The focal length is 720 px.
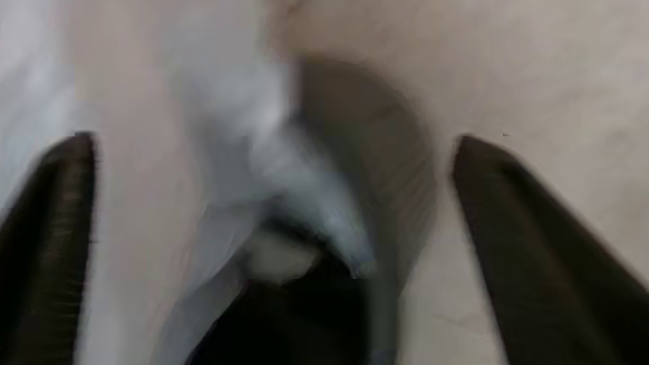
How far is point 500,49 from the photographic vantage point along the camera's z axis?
19.97 inches

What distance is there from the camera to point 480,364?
1.853ft

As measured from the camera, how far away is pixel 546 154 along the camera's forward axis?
51.3 centimetres

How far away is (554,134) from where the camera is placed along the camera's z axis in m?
0.51

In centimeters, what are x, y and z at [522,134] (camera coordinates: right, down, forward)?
(13.5, -3.3, 51.5)

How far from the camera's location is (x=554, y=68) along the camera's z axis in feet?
1.64

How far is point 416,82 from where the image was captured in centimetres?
53.4

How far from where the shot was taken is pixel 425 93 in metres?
0.53

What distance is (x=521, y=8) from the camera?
497mm

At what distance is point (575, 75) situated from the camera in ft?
1.62

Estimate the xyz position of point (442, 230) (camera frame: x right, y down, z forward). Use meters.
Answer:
(0.087, 0.036, 0.553)

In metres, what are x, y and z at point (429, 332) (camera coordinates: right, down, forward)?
(0.081, 0.118, 0.574)
